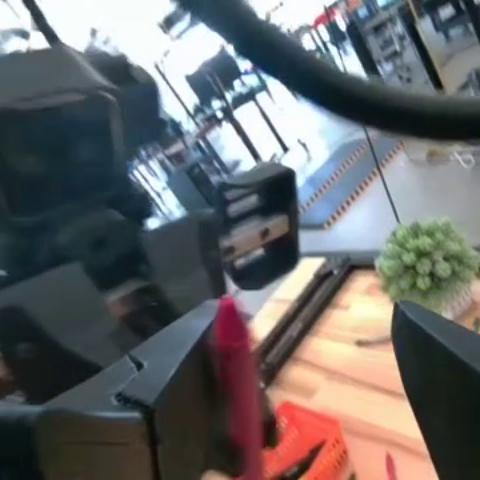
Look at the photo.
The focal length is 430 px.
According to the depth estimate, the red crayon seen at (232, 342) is 8.9 centimeters from the camera.
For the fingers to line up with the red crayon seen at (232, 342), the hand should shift 1.9 centimeters to the left.
